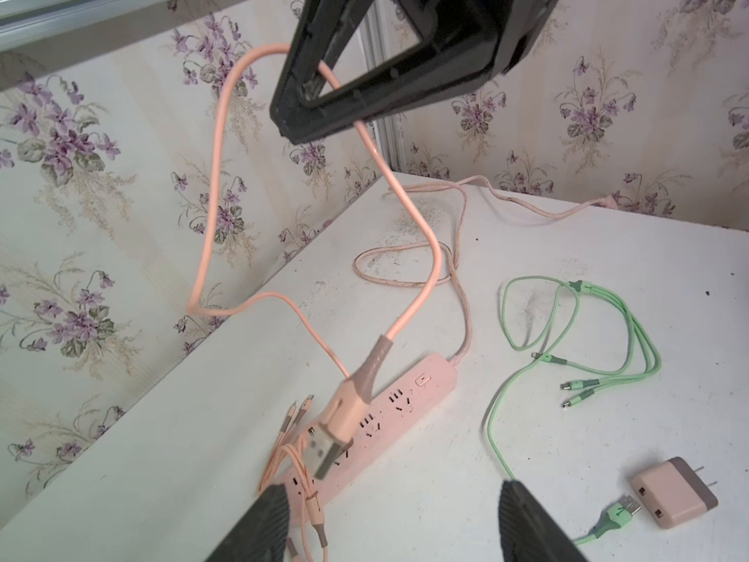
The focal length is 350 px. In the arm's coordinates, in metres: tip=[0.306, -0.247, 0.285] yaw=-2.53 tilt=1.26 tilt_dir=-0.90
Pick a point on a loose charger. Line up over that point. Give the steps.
Loose charger: pixel (671, 499)
Spot straight below the gripper: below the image
Offset right in the image ≈ 0.190 m
Offset up in the image ≈ 0.066 m
Image right, in the arm's axes = (cos(yaw), sin(yaw)) = (cos(-2.53), sin(-2.53)) = (-0.819, -0.574)
Image up, in the arm's axes = (-sin(yaw), cos(yaw)) = (0.574, -0.819)
Move = offset right × image right + offset up × image up = 0.190 × (-0.819, -0.574) + 0.066 × (0.574, -0.819) = (-0.118, -0.163) m
New position = tip + move = (0.306, -0.247) + (-0.118, -0.163) = (0.188, -0.410) m
Length of the move = √((-0.118)² + (-0.163)²) = 0.201 m
Lined up before the move (within 0.02 m)? 0.201 ≥ 0.02, so no
